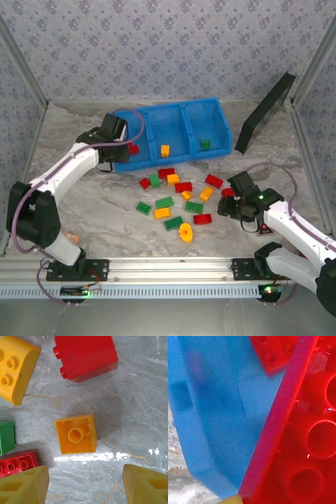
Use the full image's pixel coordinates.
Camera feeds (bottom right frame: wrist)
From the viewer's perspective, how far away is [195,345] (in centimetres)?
14.2

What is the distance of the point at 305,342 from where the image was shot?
88 millimetres

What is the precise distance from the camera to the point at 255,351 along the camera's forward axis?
202mm

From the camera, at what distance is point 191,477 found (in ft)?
0.750

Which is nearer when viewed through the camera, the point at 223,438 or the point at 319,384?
the point at 319,384

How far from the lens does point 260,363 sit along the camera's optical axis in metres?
0.219

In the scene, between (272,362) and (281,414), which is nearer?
(281,414)

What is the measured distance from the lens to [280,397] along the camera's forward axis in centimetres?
9.3

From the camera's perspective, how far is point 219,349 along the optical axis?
0.667 ft

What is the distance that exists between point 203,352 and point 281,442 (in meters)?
0.084

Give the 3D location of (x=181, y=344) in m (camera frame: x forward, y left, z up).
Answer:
(0.120, 0.029, 0.032)

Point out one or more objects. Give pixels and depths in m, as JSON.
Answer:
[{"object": "long red studded plastic brick", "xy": [324, 433], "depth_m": 0.088}]

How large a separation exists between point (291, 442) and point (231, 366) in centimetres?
14.2

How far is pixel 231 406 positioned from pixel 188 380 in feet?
0.216

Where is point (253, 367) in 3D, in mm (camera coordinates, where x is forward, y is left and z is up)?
(220, -2, 42)

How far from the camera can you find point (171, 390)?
117 millimetres

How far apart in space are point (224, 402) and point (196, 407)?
5.3 centimetres

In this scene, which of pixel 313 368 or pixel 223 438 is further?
pixel 223 438
